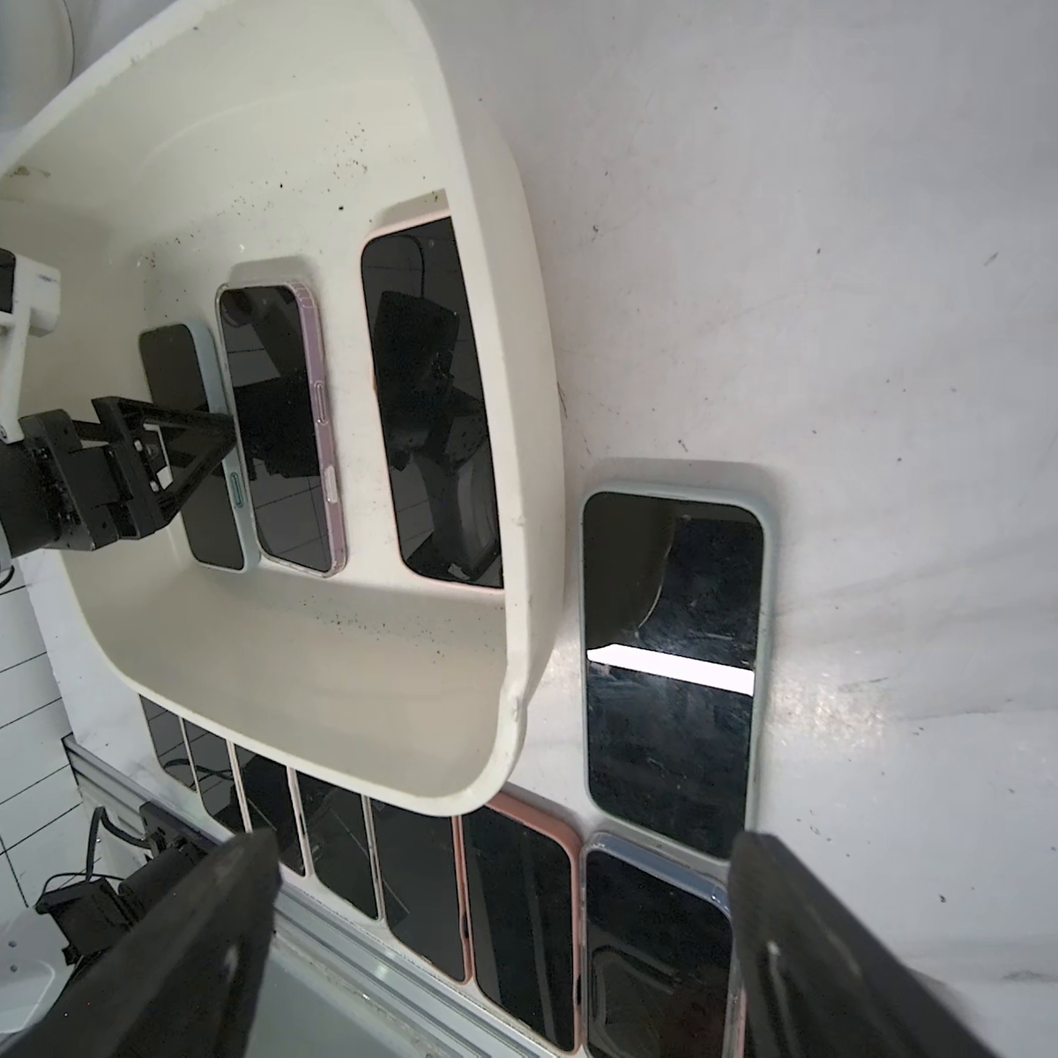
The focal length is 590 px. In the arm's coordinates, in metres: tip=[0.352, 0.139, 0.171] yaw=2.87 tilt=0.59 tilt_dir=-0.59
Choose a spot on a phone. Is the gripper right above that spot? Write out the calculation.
Phone: pixel (270, 321)
Spot straight below the gripper: (729, 577)
Gap right in the image ≈ -0.240 m
Gap up in the image ≈ 0.085 m
Image right, in the arm's axes = (cos(yaw), sin(yaw)) = (cos(2.87), sin(2.87)) = (-0.963, 0.268)
Image up, in the arm's axes = (-sin(yaw), cos(yaw)) = (-0.268, -0.963)
Move = gap right × image right + gap up × image up = -0.240 × (-0.963, 0.268) + 0.085 × (-0.268, -0.963) = (0.208, -0.146) m
New position = tip + move = (0.352, 0.139) + (0.208, -0.146) = (0.560, -0.007) m
Length of the move = √(0.208² + (-0.146)²) = 0.254 m
Lined up (within 0.02 m)? 0.254 ≥ 0.02, so no
